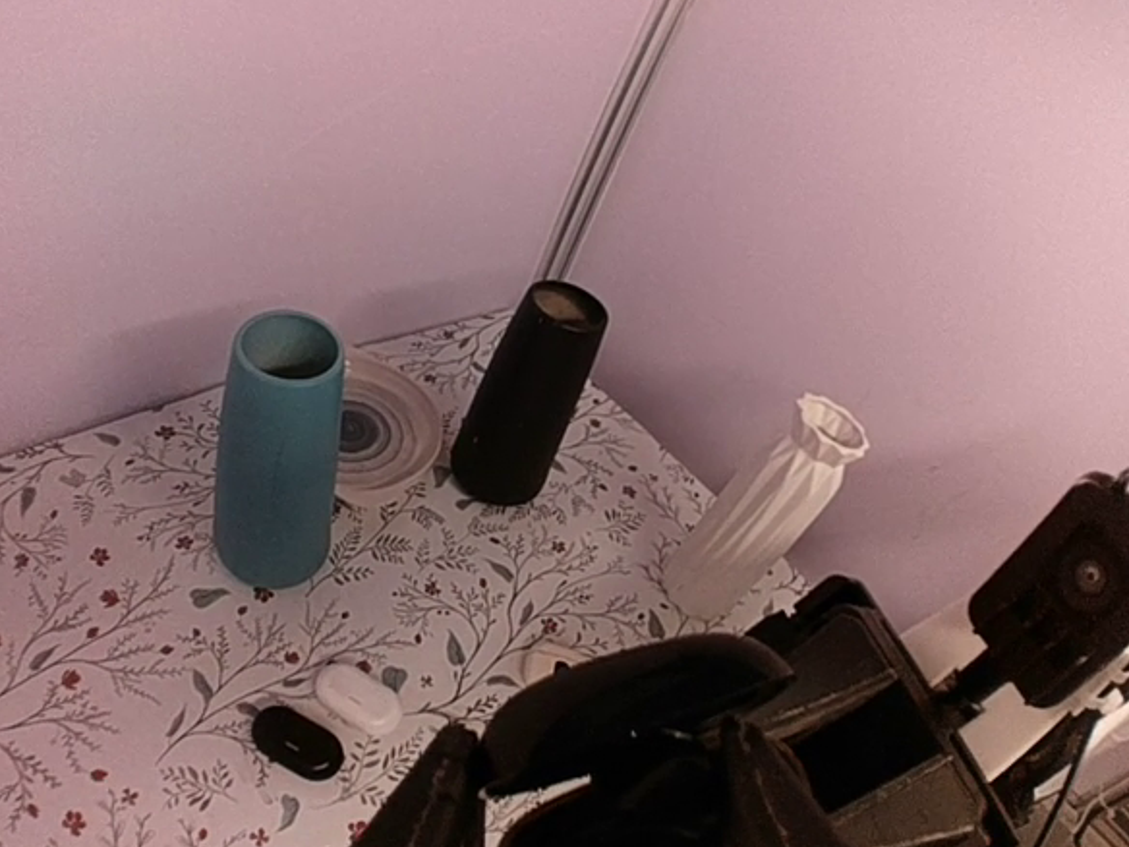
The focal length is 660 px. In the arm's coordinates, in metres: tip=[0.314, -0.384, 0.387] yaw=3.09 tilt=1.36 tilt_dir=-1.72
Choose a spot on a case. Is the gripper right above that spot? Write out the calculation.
Case: pixel (644, 689)
Going straight down, the gripper lands at: (599, 752)
Error right in the image ≈ 0.001 m
Error up in the image ≈ 0.004 m
Image right, in the arm's axes = (cos(yaw), sin(yaw)) = (cos(3.09), sin(3.09)) = (-0.999, 0.052)
Image up, in the arm's axes = (-sin(yaw), cos(yaw)) = (-0.052, -0.999)
Move = error right * image right + error up * image up = 0.001 * (-0.999, 0.052) + 0.004 * (-0.052, -0.999) = (-0.001, -0.004) m
New position = tip + move = (0.314, -0.384) + (-0.001, -0.004) = (0.313, -0.388) m
Length of the move = sqrt((-0.001)^2 + (-0.004)^2) = 0.004 m
Lined up (within 0.02 m)? 0.004 < 0.02, so yes
